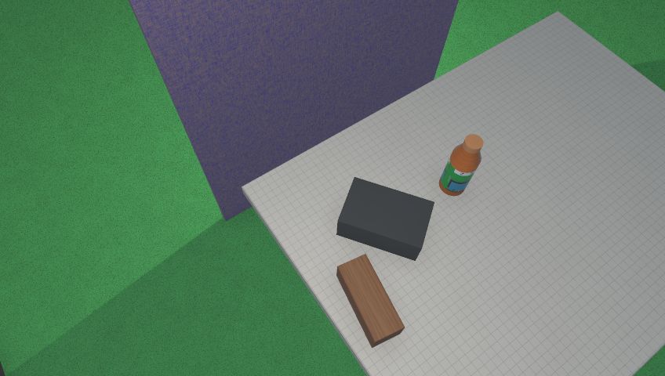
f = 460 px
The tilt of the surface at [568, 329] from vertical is 90 degrees.
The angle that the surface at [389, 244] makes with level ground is 90 degrees.
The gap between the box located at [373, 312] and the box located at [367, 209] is 3.5cm.
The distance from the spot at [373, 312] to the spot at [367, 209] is 17.0cm.
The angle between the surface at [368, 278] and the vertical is 90 degrees.
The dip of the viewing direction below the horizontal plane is 61 degrees.
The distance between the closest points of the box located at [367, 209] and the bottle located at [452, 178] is 6.2cm.
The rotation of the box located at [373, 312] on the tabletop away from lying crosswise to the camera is 65 degrees.
